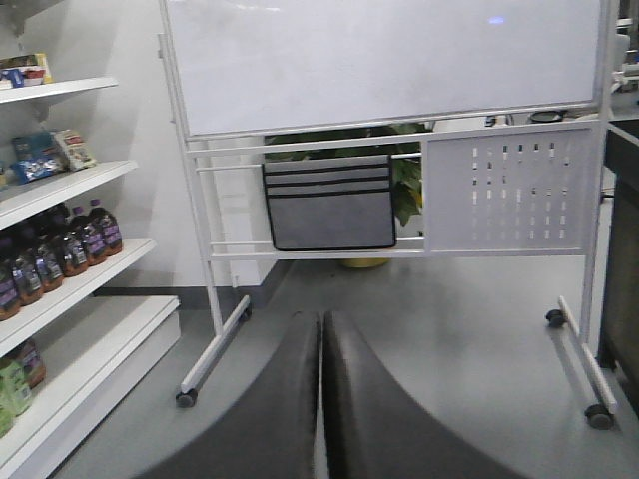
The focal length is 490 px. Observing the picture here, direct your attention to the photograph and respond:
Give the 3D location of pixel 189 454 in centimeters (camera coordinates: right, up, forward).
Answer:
(-1.6, -2.9, 6.3)

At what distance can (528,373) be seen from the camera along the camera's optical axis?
1.36 metres

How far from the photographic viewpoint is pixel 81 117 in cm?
198.1

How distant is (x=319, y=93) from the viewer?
1.42 metres

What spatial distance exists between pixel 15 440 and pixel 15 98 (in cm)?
89.3

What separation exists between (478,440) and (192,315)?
114.8cm

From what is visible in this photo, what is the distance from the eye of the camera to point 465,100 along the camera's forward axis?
133.9cm

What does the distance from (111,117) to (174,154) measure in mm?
288

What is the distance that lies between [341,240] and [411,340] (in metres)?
0.42

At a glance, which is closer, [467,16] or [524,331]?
[467,16]

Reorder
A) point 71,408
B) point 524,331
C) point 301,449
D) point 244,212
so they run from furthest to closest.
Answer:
point 244,212
point 524,331
point 71,408
point 301,449

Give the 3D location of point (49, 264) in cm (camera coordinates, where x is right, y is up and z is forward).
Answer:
(-80.5, -11.9, 150.1)

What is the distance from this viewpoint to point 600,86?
124.9cm

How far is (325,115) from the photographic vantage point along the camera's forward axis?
1.43m

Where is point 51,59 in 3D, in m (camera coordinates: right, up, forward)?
(-1.021, 0.643, 1.916)

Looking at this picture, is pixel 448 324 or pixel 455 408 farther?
pixel 448 324

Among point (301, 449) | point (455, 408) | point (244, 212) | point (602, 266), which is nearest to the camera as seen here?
point (301, 449)

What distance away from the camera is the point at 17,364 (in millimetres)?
1357

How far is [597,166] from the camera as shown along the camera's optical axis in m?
1.30

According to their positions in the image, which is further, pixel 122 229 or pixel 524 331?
pixel 122 229

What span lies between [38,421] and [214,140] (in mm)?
960

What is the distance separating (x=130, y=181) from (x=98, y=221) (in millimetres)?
402

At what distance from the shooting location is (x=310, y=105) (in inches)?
56.43
